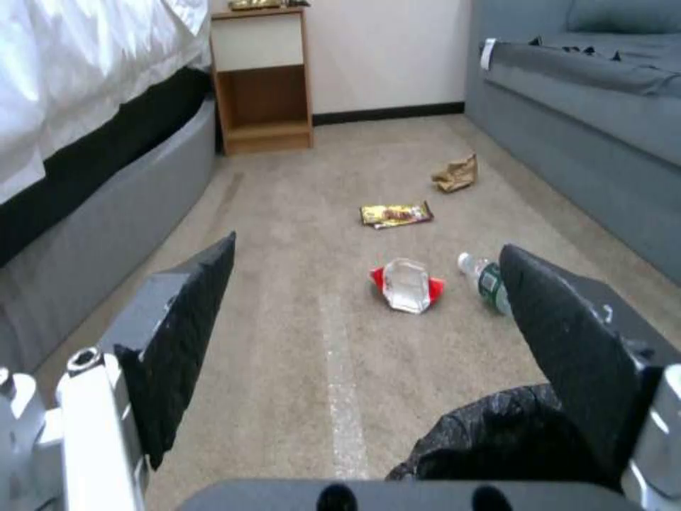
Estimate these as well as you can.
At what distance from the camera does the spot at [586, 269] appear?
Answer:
Maybe 0.798 m.
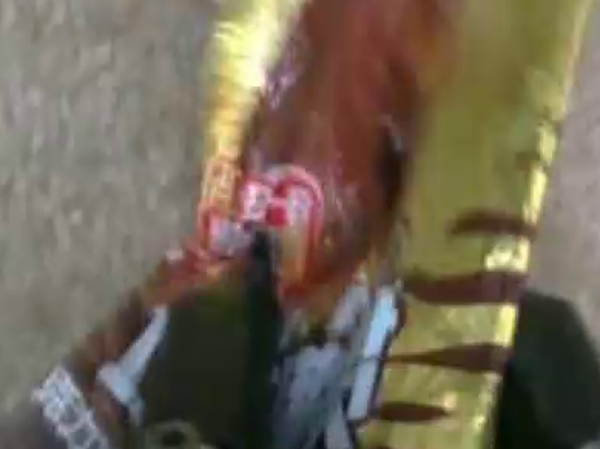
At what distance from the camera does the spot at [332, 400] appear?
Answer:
Maybe 0.110 m.
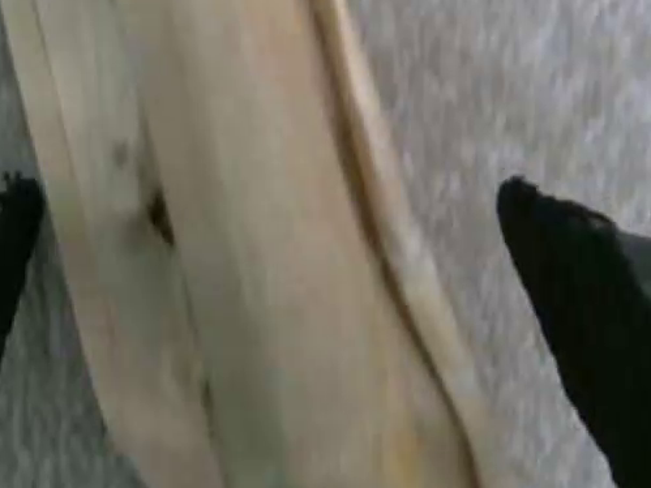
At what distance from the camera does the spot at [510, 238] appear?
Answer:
Maybe 0.137 m.
